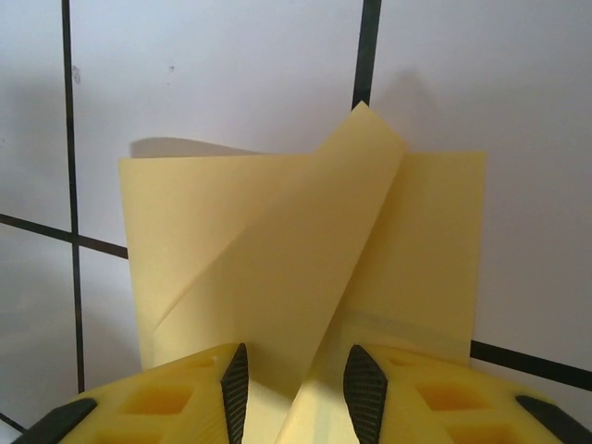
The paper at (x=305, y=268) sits 3.6 inches from the camera.
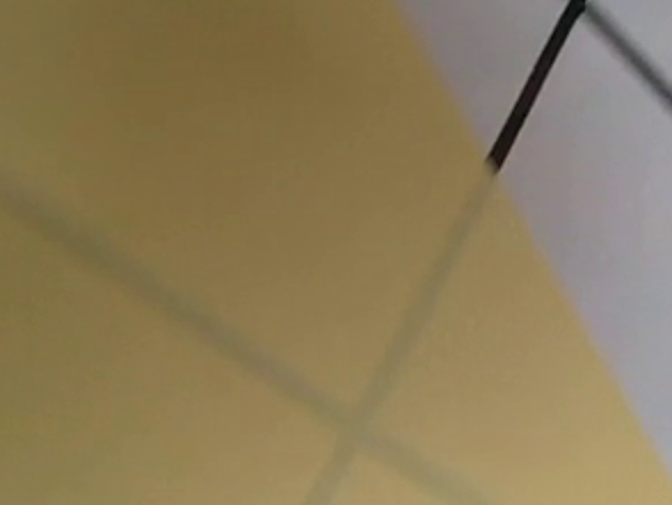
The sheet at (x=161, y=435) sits 5.4 inches from the camera.
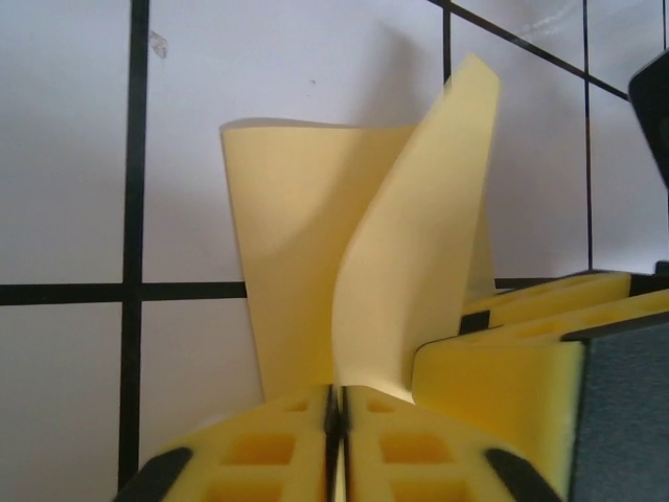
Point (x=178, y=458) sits 2.5 inches from the camera.
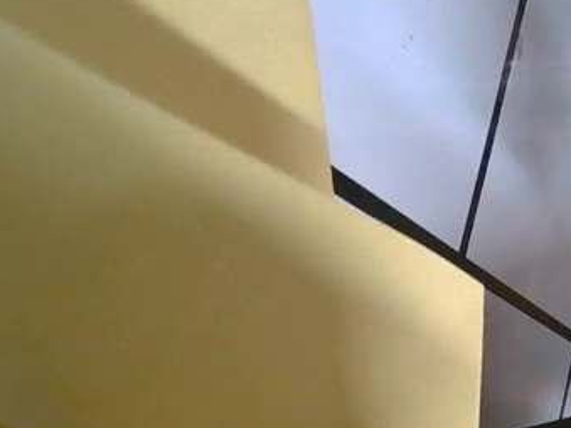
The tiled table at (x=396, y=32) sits 4.8 inches from the camera.
